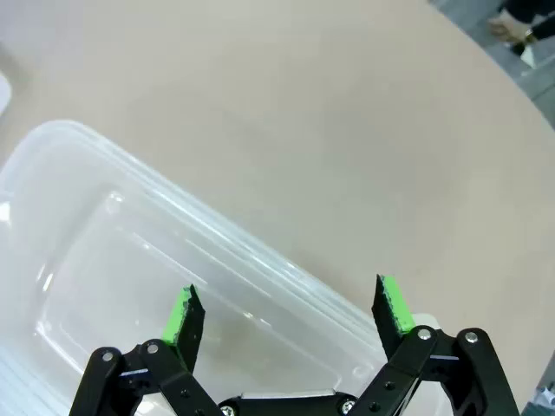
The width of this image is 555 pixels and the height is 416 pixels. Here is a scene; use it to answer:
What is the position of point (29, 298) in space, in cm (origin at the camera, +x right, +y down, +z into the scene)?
(-22.0, 7.5, 20.9)

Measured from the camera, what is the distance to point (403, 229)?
0.854 ft

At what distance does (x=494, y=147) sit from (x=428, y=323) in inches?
8.05

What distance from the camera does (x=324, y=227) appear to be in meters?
0.251

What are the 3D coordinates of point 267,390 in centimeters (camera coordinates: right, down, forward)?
(-0.9, 14.5, 23.0)

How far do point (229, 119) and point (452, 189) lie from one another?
0.216 m

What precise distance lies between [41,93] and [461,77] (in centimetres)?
44.2

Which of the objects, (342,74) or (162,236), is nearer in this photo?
(162,236)

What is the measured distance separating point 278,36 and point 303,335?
10.44 inches

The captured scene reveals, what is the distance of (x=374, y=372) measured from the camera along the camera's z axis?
0.244 meters

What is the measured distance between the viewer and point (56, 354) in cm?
20.7

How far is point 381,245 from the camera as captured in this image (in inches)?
10.07

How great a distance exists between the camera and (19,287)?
20.8cm

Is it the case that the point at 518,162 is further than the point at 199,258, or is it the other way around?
the point at 518,162

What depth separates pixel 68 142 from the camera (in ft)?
0.743

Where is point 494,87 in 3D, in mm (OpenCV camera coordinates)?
(263, -154, 296)

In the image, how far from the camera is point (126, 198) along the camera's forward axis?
0.230m

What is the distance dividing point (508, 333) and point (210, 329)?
318 mm

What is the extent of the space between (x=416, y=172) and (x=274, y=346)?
0.196m

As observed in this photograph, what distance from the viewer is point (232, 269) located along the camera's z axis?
9.33 inches
